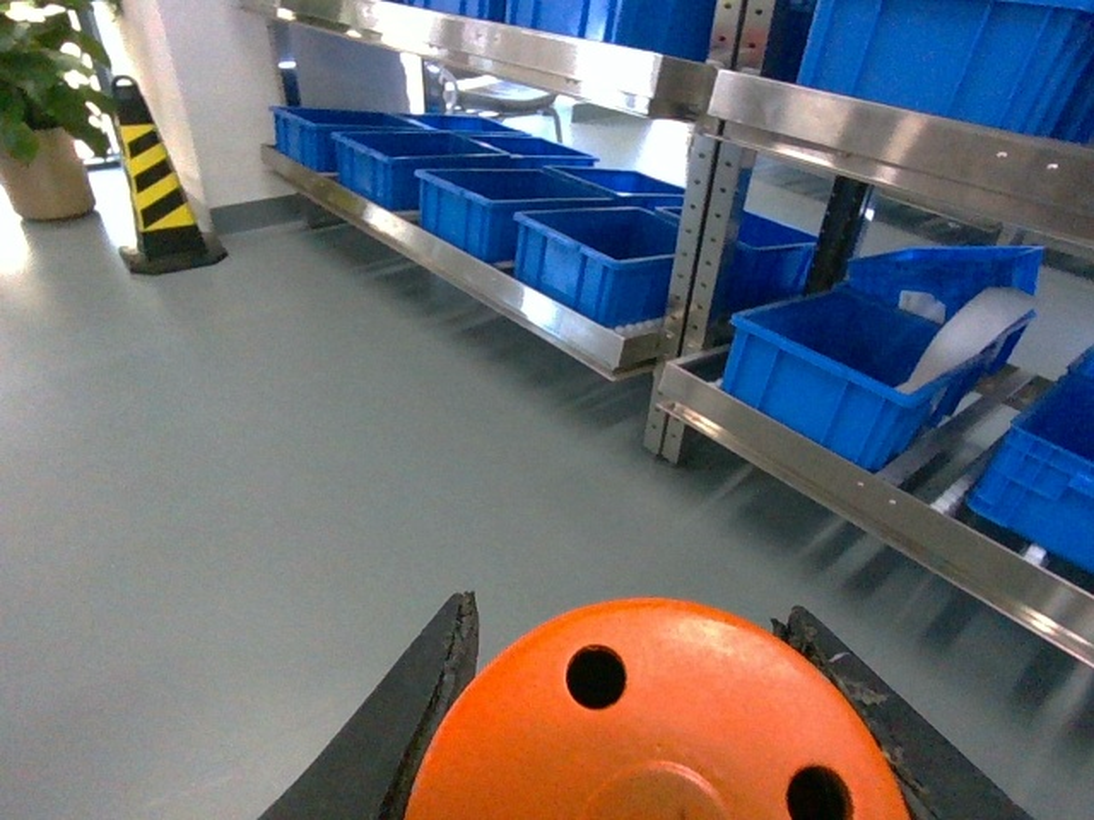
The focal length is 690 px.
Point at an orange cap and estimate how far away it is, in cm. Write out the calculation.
Pixel: (636, 709)
Endpoints: (452, 709), (852, 709)
Apparent size = 852 - 452 = 400 px
Actual size ≈ 4.0 cm
Depth = focal length × actual size / apparent size = 690 × 4.0 / 400 = 6.9 cm
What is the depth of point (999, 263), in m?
1.47
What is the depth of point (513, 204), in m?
1.81
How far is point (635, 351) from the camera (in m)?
1.56
